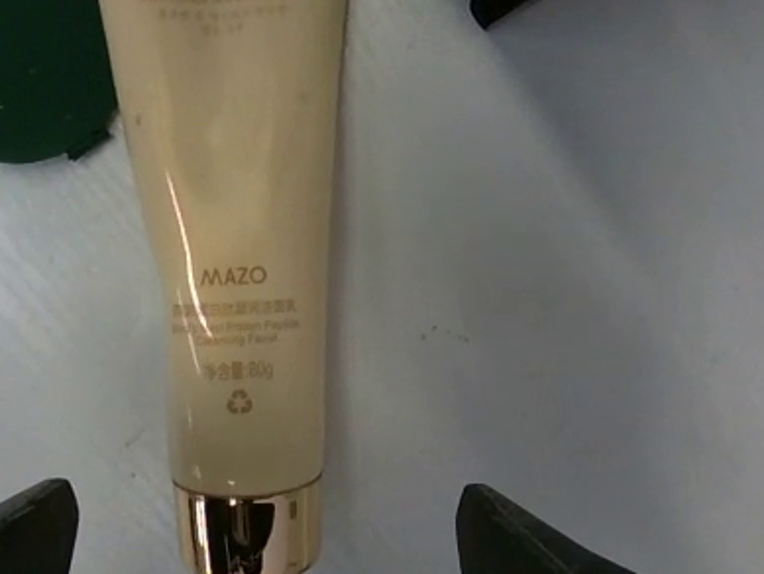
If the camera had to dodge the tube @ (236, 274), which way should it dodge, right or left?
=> Right
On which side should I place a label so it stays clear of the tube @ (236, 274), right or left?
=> Right
